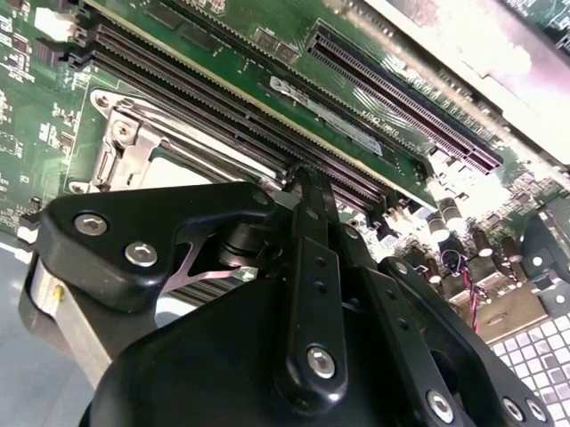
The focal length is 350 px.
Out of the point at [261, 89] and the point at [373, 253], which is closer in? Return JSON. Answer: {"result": "point at [261, 89]"}
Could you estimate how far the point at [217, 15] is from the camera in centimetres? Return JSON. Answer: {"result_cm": 12}
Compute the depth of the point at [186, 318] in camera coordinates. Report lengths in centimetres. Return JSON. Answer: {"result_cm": 7}
